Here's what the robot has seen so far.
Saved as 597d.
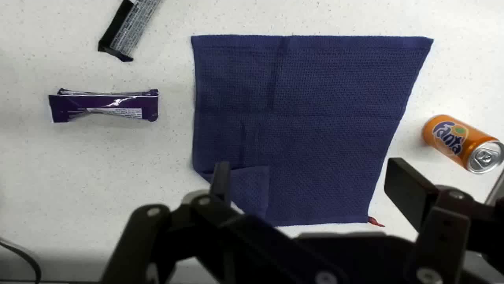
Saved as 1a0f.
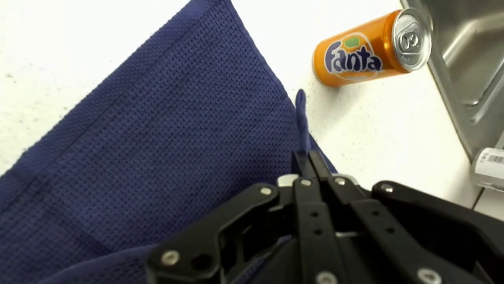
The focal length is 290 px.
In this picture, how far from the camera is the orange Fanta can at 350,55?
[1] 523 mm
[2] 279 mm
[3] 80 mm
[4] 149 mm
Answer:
2
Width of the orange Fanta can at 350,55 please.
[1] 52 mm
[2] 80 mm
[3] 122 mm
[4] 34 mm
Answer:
1
